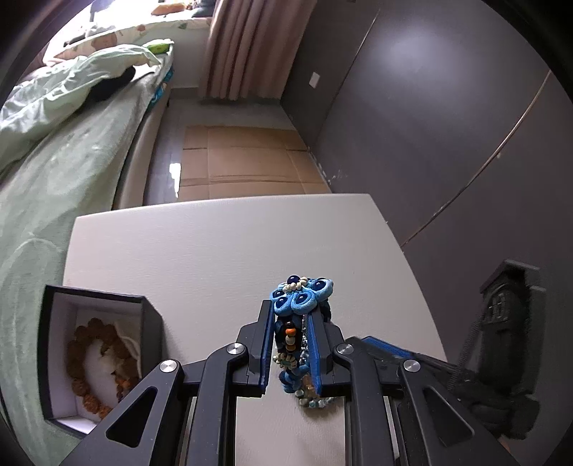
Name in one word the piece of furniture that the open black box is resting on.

Table

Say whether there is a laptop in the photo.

No, there isn't.

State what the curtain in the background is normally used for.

It is normally used to cover a window and block light.

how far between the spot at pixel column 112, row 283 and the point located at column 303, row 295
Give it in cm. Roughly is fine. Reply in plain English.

It comes to 19 cm.

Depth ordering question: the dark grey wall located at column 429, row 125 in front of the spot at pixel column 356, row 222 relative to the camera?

no

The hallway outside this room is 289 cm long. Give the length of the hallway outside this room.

The hallway is 289 cm long.

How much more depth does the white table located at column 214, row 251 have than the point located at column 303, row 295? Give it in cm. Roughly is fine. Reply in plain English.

Approximately 10 cm.

